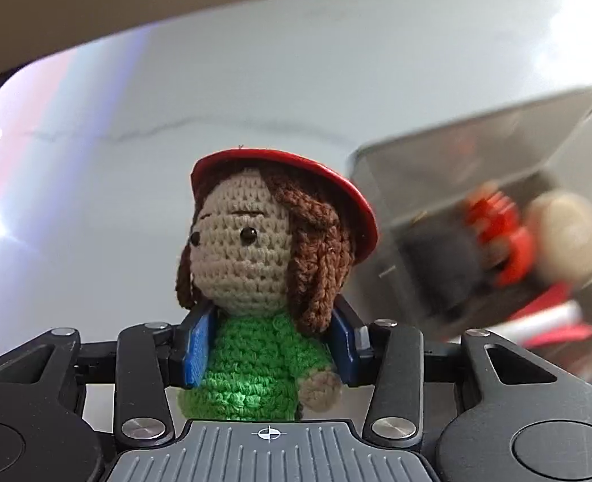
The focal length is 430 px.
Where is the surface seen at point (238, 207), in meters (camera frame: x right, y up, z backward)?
(-0.015, 0.009, -0.111)

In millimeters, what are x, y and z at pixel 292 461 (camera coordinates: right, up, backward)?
(0, -34, -59)

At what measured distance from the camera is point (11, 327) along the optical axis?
1.045 ft

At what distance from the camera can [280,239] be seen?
0.110 m

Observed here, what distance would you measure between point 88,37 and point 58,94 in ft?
1.759

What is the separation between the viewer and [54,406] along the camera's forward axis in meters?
0.063

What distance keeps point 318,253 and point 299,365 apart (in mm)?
30

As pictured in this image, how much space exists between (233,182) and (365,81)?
1.174ft

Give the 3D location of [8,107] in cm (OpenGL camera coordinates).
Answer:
(-34.4, 15.3, -40.6)

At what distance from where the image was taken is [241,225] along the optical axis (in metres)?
0.110

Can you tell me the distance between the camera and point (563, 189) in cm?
38.4

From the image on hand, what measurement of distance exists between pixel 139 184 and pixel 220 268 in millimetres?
296

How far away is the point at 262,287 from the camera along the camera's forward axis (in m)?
0.111

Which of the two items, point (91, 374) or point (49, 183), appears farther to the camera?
point (49, 183)

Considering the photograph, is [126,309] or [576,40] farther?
[576,40]

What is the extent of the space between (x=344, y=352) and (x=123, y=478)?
0.212 ft

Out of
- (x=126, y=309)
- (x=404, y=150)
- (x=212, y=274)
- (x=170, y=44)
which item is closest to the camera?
(x=212, y=274)

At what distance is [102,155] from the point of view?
0.383 metres

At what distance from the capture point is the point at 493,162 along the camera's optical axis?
0.310 metres

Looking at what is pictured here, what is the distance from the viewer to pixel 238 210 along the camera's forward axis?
11.1 centimetres

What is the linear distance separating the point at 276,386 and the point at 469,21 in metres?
0.541

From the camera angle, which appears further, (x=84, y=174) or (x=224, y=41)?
(x=224, y=41)

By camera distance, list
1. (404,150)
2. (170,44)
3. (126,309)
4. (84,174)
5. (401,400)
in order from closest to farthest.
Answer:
(401,400) < (404,150) < (126,309) < (84,174) < (170,44)
